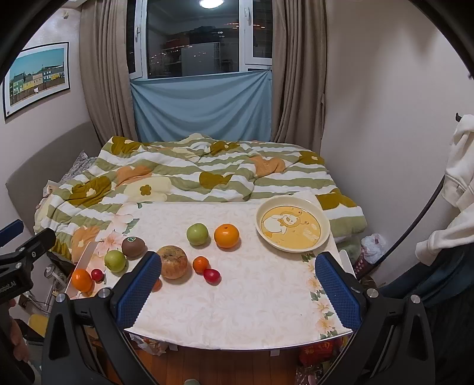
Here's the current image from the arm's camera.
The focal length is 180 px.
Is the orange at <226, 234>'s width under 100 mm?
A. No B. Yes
B
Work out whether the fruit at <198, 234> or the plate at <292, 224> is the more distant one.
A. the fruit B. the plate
B
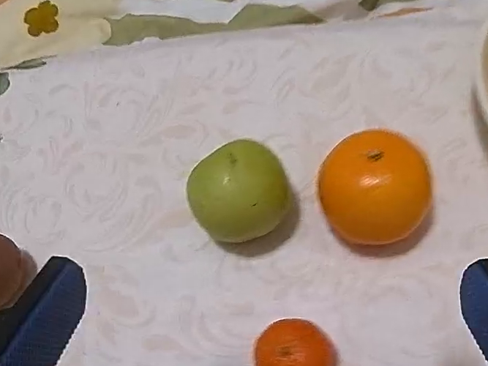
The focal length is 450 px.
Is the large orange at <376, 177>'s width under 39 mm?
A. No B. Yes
A
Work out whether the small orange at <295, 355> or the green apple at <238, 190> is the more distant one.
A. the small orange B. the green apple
B
